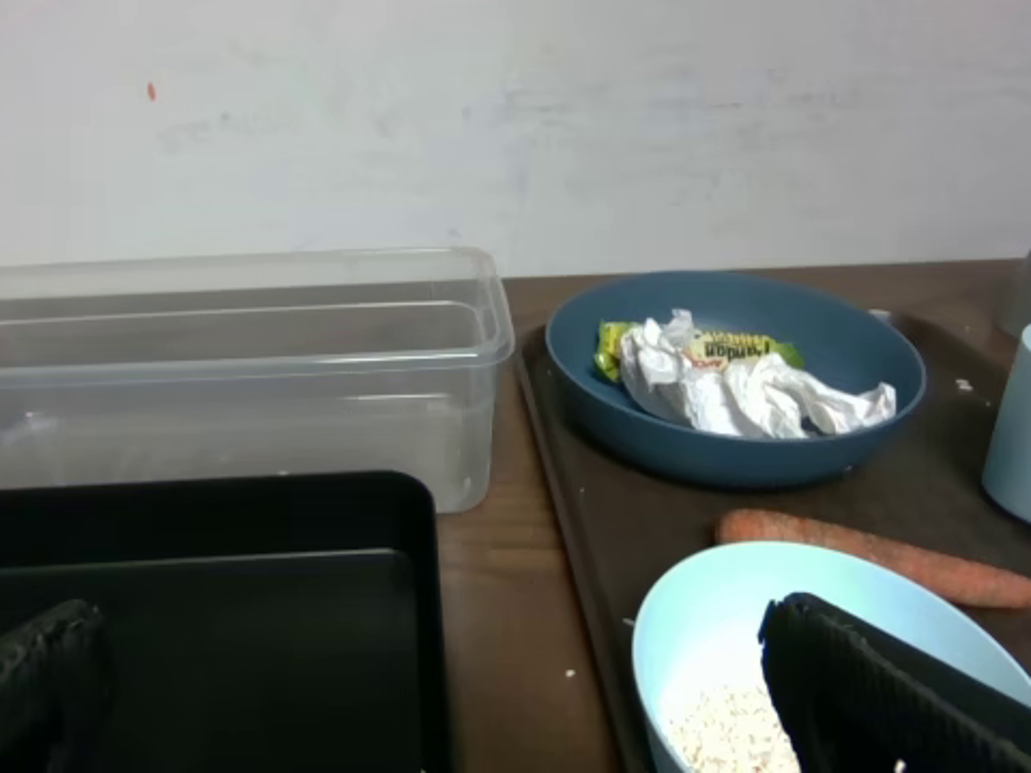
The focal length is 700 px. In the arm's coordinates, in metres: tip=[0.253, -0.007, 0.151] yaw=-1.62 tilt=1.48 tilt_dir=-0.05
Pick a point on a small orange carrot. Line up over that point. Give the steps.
Small orange carrot: at (965, 580)
Where the gripper would land: below the image
Offset right in the image ≈ 0.218 m
Offset up in the image ≈ 0.139 m
Image right, in the arm's axes = (cos(yaw), sin(yaw)) = (cos(-1.62), sin(-1.62)) = (-0.049, -0.999)
Image up, in the arm's axes = (-sin(yaw), cos(yaw)) = (0.999, -0.049)
Move = offset right × image right + offset up × image up = 0.218 × (-0.049, -0.999) + 0.139 × (0.999, -0.049) = (0.128, -0.225) m
Goal = tip + move = (0.253, -0.007) + (0.128, -0.225) = (0.381, -0.232) m
Length of the move = √(0.128² + (-0.225)²) = 0.259 m
Lined up before the move (within 0.02 m)? 0.259 ≥ 0.02, so no
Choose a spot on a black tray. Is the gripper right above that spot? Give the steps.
Black tray: at (258, 580)
Where the gripper would land: below the image
Offset right in the image ≈ -0.081 m
Offset up in the image ≈ 0.164 m
Image right, in the arm's axes = (cos(yaw), sin(yaw)) = (cos(-1.62), sin(-1.62)) = (-0.049, -0.999)
Image up, in the arm's axes = (-sin(yaw), cos(yaw)) = (0.999, -0.049)
Move = offset right × image right + offset up × image up = -0.081 × (-0.049, -0.999) + 0.164 × (0.999, -0.049) = (0.168, 0.073) m
Goal = tip + move = (0.253, -0.007) + (0.168, 0.073) = (0.421, 0.066) m
Length of the move = √(0.168² + 0.073²) = 0.183 m
Lined up (within 0.02 m)? 0.183 ≥ 0.02, so no
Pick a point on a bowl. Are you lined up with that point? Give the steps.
Bowl: at (860, 353)
Where the gripper would land: below the image
Offset right in the image ≈ 0.253 m
Offset up in the image ≈ 0.300 m
Image right, in the arm's axes = (cos(yaw), sin(yaw)) = (cos(-1.62), sin(-1.62)) = (-0.049, -0.999)
Image up, in the arm's axes = (-sin(yaw), cos(yaw)) = (0.999, -0.049)
Move = offset right × image right + offset up × image up = 0.253 × (-0.049, -0.999) + 0.300 × (0.999, -0.049) = (0.287, -0.267) m
Goal = tip + move = (0.253, -0.007) + (0.287, -0.267) = (0.540, -0.274) m
Length of the move = √(0.287² + (-0.267)²) = 0.392 m
Lined up (within 0.02 m)? 0.392 ≥ 0.02, so no
